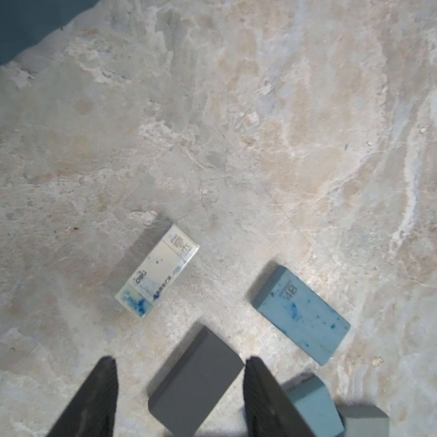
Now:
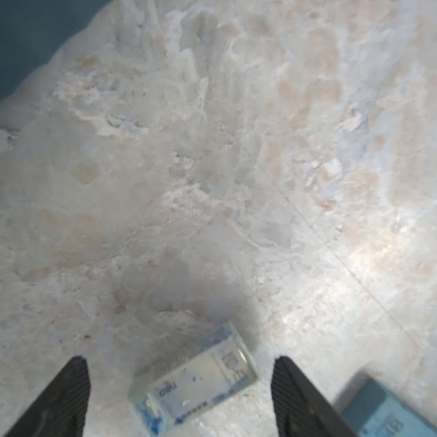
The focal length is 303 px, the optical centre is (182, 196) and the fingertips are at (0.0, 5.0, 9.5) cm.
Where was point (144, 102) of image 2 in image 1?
[129, 62]
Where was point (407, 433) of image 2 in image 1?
[299, 295]
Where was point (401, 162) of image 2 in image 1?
[296, 117]
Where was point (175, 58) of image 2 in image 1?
[151, 36]
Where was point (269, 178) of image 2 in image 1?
[211, 121]
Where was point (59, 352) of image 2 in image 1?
[53, 240]
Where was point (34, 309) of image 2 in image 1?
[36, 205]
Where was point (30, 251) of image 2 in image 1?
[37, 160]
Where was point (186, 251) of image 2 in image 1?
[153, 168]
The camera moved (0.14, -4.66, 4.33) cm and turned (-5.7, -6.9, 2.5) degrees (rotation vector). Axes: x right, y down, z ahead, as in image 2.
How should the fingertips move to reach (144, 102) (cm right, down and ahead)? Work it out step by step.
Same point in image 1: (129, 62)
Lens distortion: small, but non-square pixels can throw off triangulation
Depth ≈ 10.4 cm
Right of the camera ≈ -1.3 cm
Down from the camera ≈ -3.0 cm
Offset = (right, down, depth) - fingertips = (-1.3, -3.0, 10.4) - (0.0, 5.0, 9.5) = (-1.3, -8.0, 0.9) cm
Is that point where the fingertips would close? no
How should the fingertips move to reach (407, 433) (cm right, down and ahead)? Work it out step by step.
Same point in image 1: (299, 295)
Lens distortion: small
With the camera's turn undone = (299, 295) rotated by (5.7, 6.9, -2.5) degrees = (343, 261)
Parallax in y = 261 - 433 = -172 px
Pixels from centre = 261 - 196 = 65 px
Depth = (focal length · move down - pixels from centre · move ahead) / parallax = (303 · (-4.66) - 65 · 4.33) / (-172) = (-1411.98 - 281.45) / (-172) = -1693.43 / (-172) = 9.8 cm
Right of the camera ≈ 7.3 cm
Down from the camera ≈ 7.2 cm
Offset = (right, down, depth) - fingertips = (7.3, 7.2, 9.8) - (0.0, 5.0, 9.5) = (7.3, 2.2, 0.3) cm
Is that point where the fingertips would close? no
